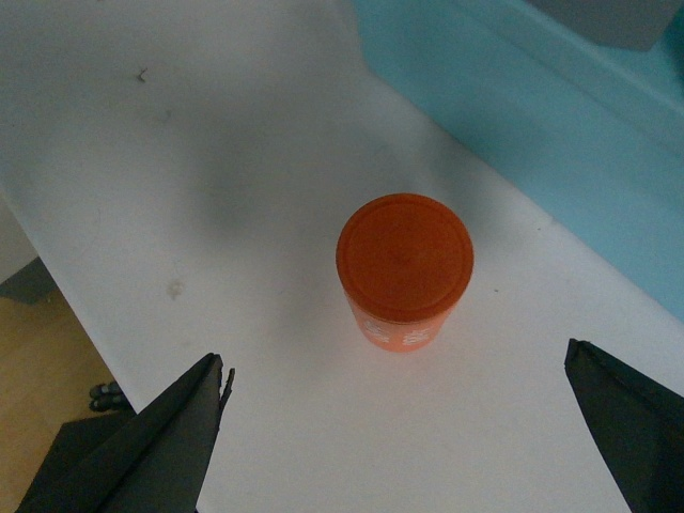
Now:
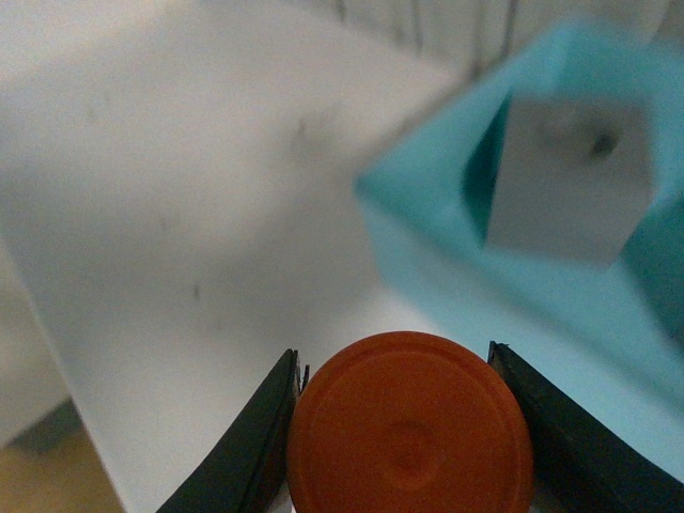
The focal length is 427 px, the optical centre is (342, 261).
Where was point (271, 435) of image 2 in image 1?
on the gripper
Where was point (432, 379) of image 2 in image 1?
moved
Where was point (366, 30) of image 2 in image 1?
out of view
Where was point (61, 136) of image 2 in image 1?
out of view
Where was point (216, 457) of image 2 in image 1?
on the gripper
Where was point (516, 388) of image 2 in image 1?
on the gripper
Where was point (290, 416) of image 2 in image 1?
on the gripper
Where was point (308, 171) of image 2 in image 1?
out of view
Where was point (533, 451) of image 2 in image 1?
on the gripper
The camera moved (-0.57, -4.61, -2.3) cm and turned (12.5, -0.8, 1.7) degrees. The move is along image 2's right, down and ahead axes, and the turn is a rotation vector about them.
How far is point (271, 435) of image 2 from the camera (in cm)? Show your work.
In image 1: it moves with the camera, so can't triangulate
Depth ~ 7.0 cm
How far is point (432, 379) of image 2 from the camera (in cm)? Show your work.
In image 1: it moved, so can't triangulate
Depth ~ 8.1 cm
